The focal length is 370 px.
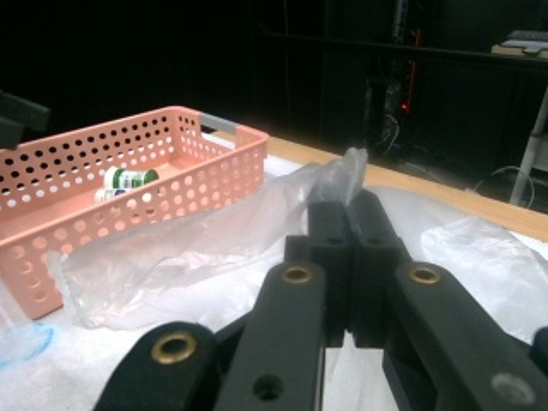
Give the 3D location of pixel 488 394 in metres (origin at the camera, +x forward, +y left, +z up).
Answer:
(0.044, -0.027, -0.024)

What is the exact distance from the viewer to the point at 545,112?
4.273ft

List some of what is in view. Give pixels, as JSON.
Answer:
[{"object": "plastic bag", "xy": [228, 232]}]

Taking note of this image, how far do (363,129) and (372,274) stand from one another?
70.90 inches

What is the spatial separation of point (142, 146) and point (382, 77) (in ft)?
5.48

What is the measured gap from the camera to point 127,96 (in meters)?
1.20

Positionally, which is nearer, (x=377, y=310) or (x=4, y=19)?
(x=377, y=310)

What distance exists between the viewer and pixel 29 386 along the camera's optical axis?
0.27 metres

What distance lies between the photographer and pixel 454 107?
1.72 m

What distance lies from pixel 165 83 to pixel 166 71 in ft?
0.13

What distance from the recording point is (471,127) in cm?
166.3

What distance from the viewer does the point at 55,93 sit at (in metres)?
1.03

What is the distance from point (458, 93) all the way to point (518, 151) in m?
0.40

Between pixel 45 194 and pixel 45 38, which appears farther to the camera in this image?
pixel 45 38

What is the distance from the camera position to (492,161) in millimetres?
1610

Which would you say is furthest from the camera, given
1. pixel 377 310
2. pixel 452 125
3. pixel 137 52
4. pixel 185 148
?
pixel 452 125

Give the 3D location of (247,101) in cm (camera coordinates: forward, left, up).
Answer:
(161.0, 10.9, 44.3)

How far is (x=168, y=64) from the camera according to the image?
4.202ft
